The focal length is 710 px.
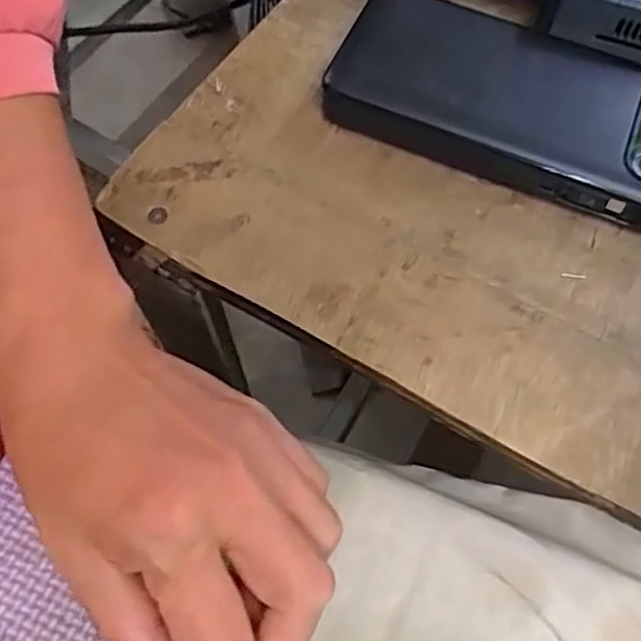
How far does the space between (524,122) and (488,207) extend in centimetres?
3.8

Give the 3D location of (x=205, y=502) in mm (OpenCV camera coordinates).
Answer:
(-31, 50, 207)

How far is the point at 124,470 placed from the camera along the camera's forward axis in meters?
0.209

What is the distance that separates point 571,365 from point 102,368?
16.4 cm

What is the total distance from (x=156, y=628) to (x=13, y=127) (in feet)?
0.570

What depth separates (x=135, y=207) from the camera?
290 millimetres

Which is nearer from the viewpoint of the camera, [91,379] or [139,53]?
[91,379]

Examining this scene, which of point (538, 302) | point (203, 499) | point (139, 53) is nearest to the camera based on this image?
point (203, 499)

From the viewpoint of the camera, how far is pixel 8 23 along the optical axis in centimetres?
26.0

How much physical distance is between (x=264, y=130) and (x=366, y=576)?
18.3 centimetres

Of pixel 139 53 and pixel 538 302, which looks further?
pixel 139 53

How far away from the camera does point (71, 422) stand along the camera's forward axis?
0.220 m

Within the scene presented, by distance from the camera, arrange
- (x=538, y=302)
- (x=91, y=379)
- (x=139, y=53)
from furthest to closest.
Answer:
(x=139, y=53) → (x=538, y=302) → (x=91, y=379)

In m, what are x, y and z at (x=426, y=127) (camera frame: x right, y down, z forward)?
(0.043, -0.078, 0.277)

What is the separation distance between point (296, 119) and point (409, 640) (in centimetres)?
20.8

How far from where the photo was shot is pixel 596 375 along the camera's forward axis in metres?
0.258

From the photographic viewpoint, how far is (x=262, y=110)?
1.012ft

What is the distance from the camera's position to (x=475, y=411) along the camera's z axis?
254mm

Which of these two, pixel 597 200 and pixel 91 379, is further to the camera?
pixel 597 200

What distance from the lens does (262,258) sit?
28.0 centimetres

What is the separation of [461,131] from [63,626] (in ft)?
0.745

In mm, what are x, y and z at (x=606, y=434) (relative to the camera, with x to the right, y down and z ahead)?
(102, 41, 250)

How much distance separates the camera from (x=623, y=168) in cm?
26.2
